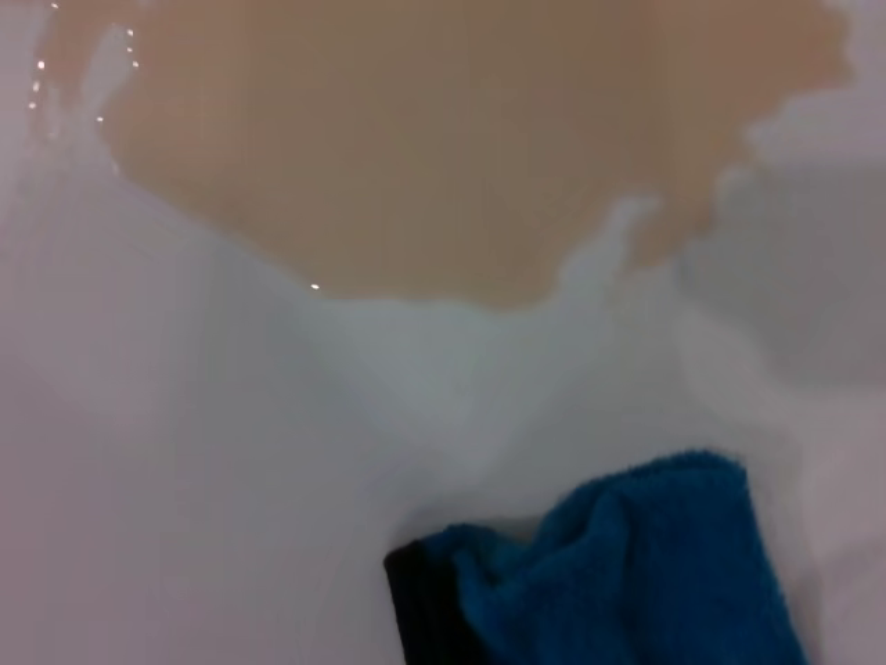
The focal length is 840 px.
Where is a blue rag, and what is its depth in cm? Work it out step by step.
Location: (644, 571)
Edges: (386, 558), (766, 558)
Span in the image = 766 - 386 = 380 px
Actual span ≈ 9.3 cm
Distance = focal length · actual span / span in the image = 840 · 9.3 / 380 = 20.6 cm
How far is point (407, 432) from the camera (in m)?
0.216
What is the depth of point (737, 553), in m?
0.204
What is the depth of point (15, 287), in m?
0.220
